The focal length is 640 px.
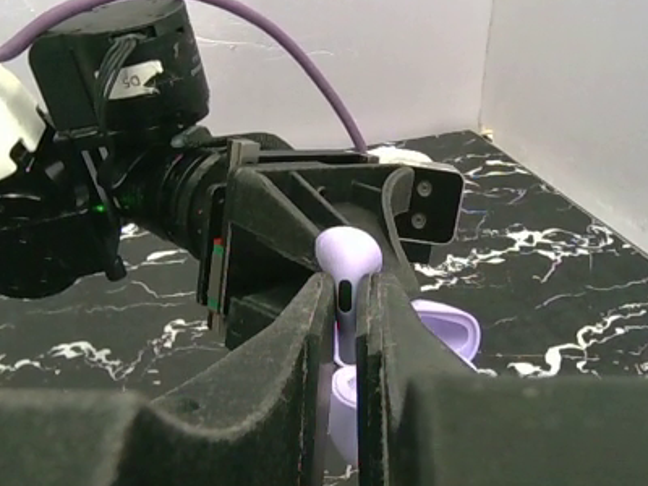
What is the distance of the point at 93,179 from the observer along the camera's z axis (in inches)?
12.46

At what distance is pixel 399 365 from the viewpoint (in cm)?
8.8

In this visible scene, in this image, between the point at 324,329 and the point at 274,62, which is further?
the point at 274,62

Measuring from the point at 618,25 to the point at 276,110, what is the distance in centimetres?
38.2

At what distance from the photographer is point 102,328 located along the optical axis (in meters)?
0.501

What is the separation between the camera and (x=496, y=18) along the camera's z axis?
2.531 feet

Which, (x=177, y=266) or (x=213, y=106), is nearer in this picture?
(x=177, y=266)

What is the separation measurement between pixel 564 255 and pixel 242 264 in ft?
1.376

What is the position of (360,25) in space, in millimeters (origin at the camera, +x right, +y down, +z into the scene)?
(42, -253, 727)

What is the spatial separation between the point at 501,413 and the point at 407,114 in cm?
80.4

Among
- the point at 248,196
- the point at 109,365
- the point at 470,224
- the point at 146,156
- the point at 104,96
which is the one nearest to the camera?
the point at 248,196

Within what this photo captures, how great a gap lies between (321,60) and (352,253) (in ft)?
2.044

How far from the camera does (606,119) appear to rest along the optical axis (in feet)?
2.089

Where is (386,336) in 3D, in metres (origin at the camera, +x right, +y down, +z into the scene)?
(0.010, 0.014, 0.100)

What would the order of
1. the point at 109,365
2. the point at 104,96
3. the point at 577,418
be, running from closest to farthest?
the point at 577,418 < the point at 104,96 < the point at 109,365

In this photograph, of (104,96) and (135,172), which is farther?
(135,172)

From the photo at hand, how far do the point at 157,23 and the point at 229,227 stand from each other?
0.100 metres

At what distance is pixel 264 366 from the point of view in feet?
0.293

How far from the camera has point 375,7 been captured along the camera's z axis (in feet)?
2.368

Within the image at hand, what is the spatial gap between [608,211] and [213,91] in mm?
445

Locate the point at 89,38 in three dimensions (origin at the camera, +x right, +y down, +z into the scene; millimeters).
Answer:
(-99, -87, 274)

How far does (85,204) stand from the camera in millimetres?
312

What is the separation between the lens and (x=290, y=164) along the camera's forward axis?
26.0 centimetres
